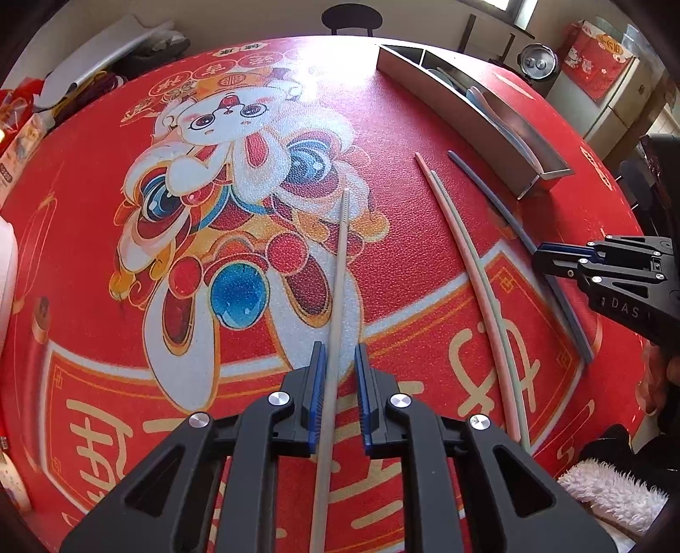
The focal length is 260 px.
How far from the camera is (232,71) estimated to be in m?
0.253

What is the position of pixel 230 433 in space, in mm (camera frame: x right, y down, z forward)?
(-34, 47, 67)

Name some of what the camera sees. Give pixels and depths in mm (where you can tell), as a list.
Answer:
- grey chopstick (342,255): 152 mm
- dark chair (350,18)
- white fluffy cloth (612,488)

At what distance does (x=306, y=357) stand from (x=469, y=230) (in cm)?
14.0

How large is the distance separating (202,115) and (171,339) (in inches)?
8.87

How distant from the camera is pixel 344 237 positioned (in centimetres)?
15.6

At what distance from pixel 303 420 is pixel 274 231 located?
11.4cm

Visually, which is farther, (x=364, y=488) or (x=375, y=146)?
(x=375, y=146)

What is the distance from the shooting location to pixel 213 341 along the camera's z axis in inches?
5.00

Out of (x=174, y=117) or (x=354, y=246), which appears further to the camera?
(x=174, y=117)

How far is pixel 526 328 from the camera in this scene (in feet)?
0.475

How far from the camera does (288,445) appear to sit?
66 mm

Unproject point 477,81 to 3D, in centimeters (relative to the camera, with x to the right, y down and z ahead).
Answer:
(17.7, -25.6, 22.3)

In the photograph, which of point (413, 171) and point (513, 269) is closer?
point (513, 269)

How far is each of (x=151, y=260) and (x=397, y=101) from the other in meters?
0.282

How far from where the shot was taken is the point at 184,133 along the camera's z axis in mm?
192

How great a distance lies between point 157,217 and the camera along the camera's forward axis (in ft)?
0.505

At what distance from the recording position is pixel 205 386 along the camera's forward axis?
4.62 inches
